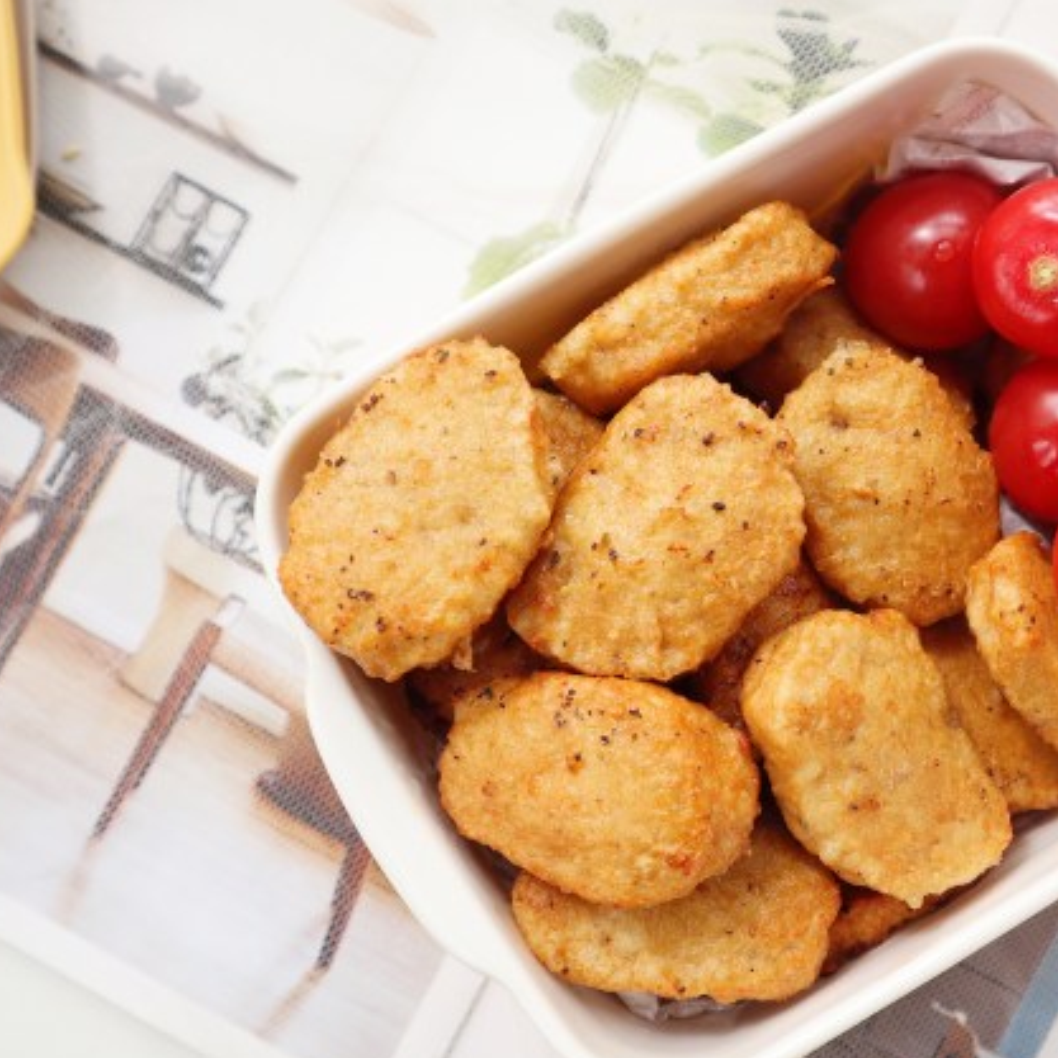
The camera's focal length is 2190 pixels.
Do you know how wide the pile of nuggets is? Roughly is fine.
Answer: 11 cm
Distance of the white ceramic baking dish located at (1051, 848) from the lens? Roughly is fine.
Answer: 39 cm
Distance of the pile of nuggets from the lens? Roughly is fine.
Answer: 36 cm
